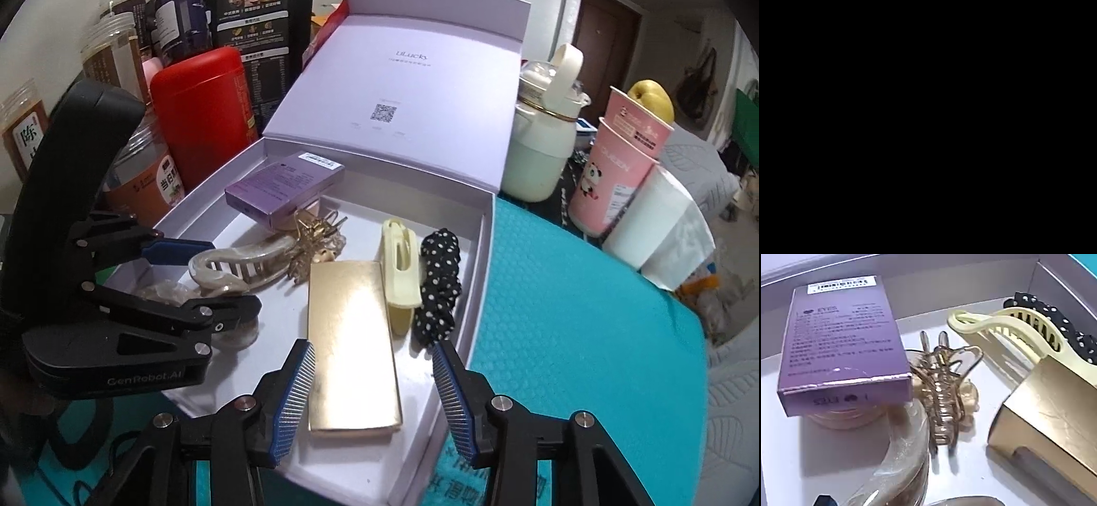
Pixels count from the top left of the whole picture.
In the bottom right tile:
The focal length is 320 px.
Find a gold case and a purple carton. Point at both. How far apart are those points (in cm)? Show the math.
Gold case: at (1087, 447), depth ≈ 11.8 cm
Purple carton: at (843, 349), depth ≈ 12.3 cm
Difference across the image ≈ 10.8 cm
Depth difference = 12.3 - 11.8 = 0.5 cm
Distance = √(difference across the image² + depth difference²) = √(10.8² + 0.5²) = 10.8 cm
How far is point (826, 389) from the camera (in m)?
0.111
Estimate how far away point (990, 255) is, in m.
0.187
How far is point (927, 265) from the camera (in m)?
0.181
